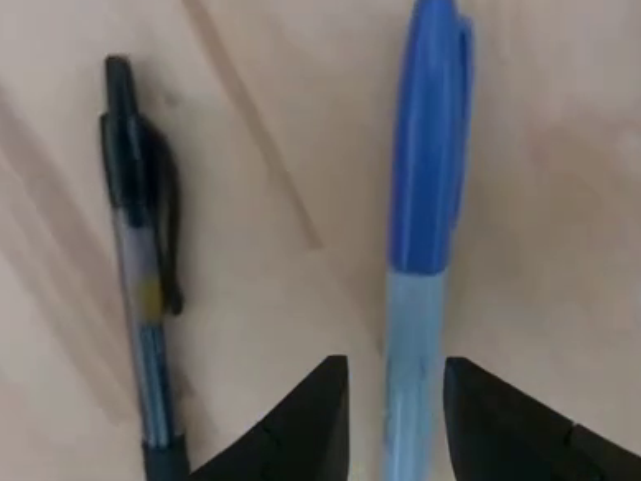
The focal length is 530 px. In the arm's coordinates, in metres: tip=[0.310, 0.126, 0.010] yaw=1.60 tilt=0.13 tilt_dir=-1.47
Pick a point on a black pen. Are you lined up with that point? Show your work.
Black pen: at (142, 284)
Where the gripper would land: (395, 357)
Gap right in the image: about -0.058 m
Gap up in the image: about 0.013 m
Image right, in the arm's axes = (cos(yaw), sin(yaw)) = (cos(1.60), sin(1.60)) = (-0.029, 1.000)
Image up, in the arm's axes = (-sin(yaw), cos(yaw)) = (-1.000, -0.029)
Move = gap right * image right + gap up * image up = -0.058 * (-0.029, 1.000) + 0.013 * (-1.000, -0.029) = (-0.011, -0.058) m
Goal = tip + move = (0.310, 0.126) + (-0.011, -0.058) = (0.299, 0.068) m
Distance to move = sqrt((-0.011)^2 + (-0.058)^2) = 0.059 m
Lined up (within 0.02 m)? 0.059 >= 0.02, so no
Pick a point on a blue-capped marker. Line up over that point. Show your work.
Blue-capped marker: at (419, 234)
Where the gripper would land: (395, 357)
Gap right in the image: about 0.004 m
Gap up in the image: about 0.028 m
Image right, in the arm's axes = (cos(yaw), sin(yaw)) = (cos(1.60), sin(1.60)) = (-0.029, 1.000)
Image up, in the arm's axes = (-sin(yaw), cos(yaw)) = (-1.000, -0.029)
Move = gap right * image right + gap up * image up = 0.004 * (-0.029, 1.000) + 0.028 * (-1.000, -0.029) = (-0.028, 0.003) m
Goal = tip + move = (0.310, 0.126) + (-0.028, 0.003) = (0.282, 0.129) m
Distance to move = sqrt((-0.028)^2 + 0.003^2) = 0.028 m
Lined up to begin with (within 0.02 m)? 0.028 >= 0.02, so no
